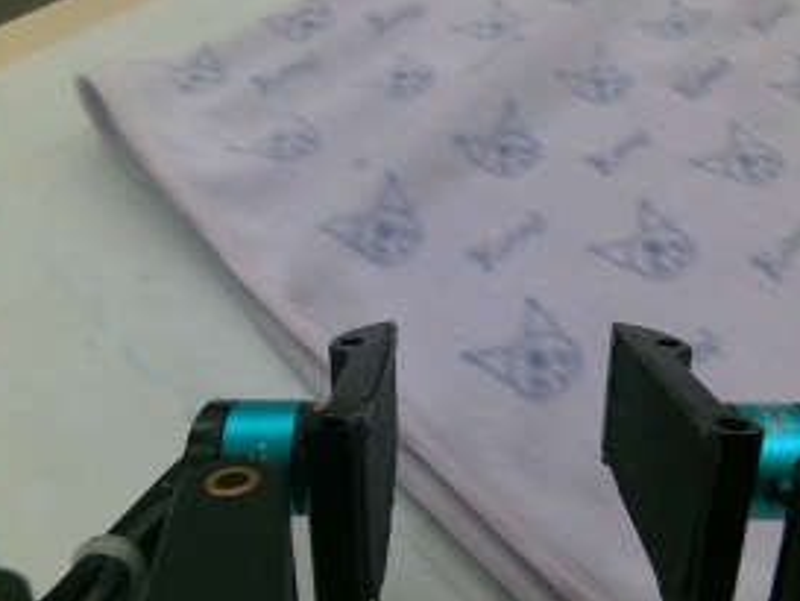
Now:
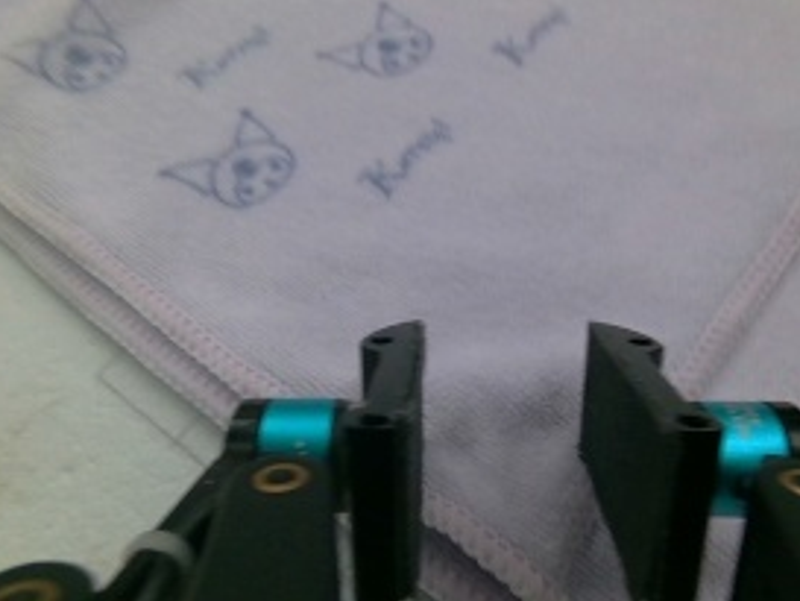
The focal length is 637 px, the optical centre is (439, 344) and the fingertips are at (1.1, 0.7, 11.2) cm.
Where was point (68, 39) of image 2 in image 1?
[377, 216]
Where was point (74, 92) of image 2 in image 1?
[382, 265]
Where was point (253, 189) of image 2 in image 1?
[543, 379]
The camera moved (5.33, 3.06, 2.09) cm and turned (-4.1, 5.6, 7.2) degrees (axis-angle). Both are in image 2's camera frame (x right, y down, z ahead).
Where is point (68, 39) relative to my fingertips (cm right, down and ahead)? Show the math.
Match in image 1: (377, 216)
Lens distortion: small
Corrected for the turn = (377, 216) rotated by (4.1, -5.6, -7.2) degrees = (293, 179)
Parallax in x = 293 - 68 = 225 px
Pixels from centre = 293 - 439 = -146 px
Depth = (focal length * move right - pixels from centre * move ahead) / parallax = (637 * 5.33 - (-146) * 2.09) / 225 = (3395.21 - (-305.14)) / 225 = 3700.35 / 225 = 16.4 cm
Right of the camera: about -9.7 cm
Down from the camera: about -8.0 cm
Offset = (right, down, depth) - fingertips = (-9.7, -8.0, 16.4) - (1.1, 0.7, 11.2) = (-10.8, -8.7, 5.2) cm
Between the fingers? no
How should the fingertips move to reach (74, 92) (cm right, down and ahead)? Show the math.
Match in image 1: (382, 265)
Lens distortion: small
Corrected for the turn = (382, 265) rotated by (4.1, -5.6, -7.2) degrees = (305, 229)
Parallax in x = 305 - 74 = 231 px
Pixels from centre = 305 - 439 = -134 px
Depth = (focal length * move right - pixels from centre * move ahead) / parallax = (637 * 5.33 - (-134) * 2.09) / 231 = (3395.21 - (-280.06)) / 231 = 3675.27 / 231 = 15.9 cm
Right of the camera = (x - centre x) * depth / focal length = (74 - 439) * 15.9 / 637 = -9.1 cm
Down from the camera = (y - centre y) * depth / focal length = (92 - 344) * 15.9 / 637 = -6.3 cm
Offset = (right, down, depth) - fingertips = (-9.1, -6.3, 15.9) - (1.1, 0.7, 11.2) = (-10.2, -7.0, 4.7) cm
Between the fingers? no
